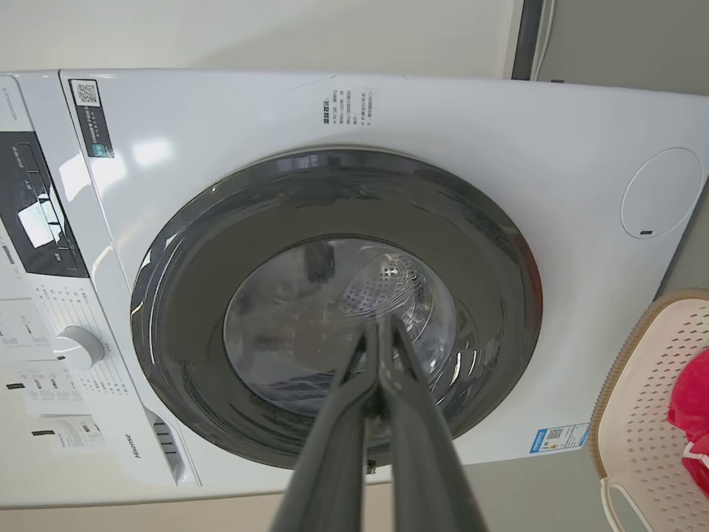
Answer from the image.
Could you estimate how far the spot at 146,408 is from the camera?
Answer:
0.580 m
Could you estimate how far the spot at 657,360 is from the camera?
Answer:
0.406 m
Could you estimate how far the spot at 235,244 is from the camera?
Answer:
0.408 m
